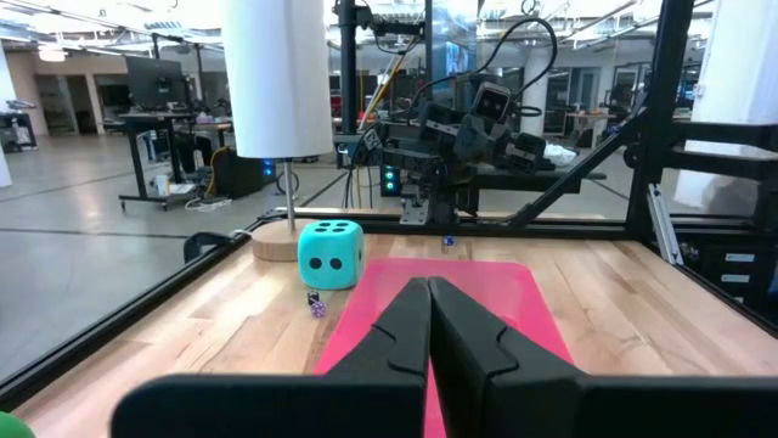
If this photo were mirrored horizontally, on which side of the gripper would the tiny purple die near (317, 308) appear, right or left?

right

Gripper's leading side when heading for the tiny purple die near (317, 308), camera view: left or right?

left

